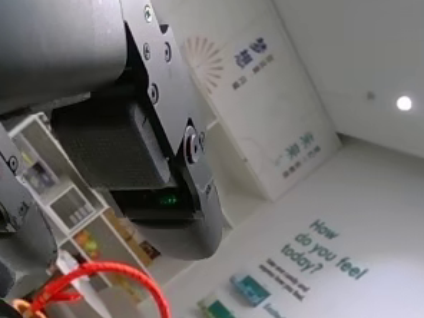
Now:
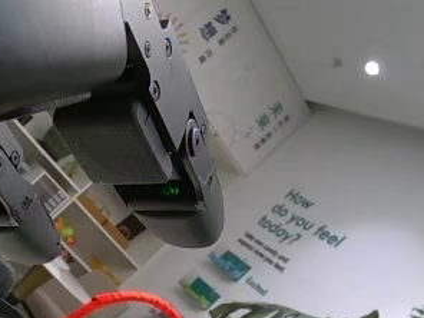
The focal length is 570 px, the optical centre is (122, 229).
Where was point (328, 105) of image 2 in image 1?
[359, 138]
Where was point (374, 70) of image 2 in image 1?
[406, 106]
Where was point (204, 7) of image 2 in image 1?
[241, 35]
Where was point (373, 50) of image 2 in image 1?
[405, 85]
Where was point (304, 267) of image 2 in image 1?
[323, 296]
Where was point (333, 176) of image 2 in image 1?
[359, 209]
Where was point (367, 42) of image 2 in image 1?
[400, 75]
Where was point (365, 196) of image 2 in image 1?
[390, 231]
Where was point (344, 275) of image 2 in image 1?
[363, 308]
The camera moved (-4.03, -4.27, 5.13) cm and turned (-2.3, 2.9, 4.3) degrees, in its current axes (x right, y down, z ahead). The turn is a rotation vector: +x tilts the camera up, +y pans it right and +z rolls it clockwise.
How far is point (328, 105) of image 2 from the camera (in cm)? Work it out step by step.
In image 1: (359, 138)
Lens distortion: small
Corrected for the turn = (359, 138) rotated by (2.3, -2.9, -4.3) degrees = (319, 100)
Parallax in x = 319 - 328 = -9 px, too small to triangulate
Estimated depth ≈ 382.5 cm
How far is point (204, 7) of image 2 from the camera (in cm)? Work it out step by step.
In image 1: (241, 35)
Lens distortion: small
Corrected for the turn = (241, 35) rotated by (2.3, -2.9, -4.3) degrees = (197, 4)
Parallax in x = 197 - 204 = -7 px, too small to triangulate
Estimated depth ≈ 356.4 cm
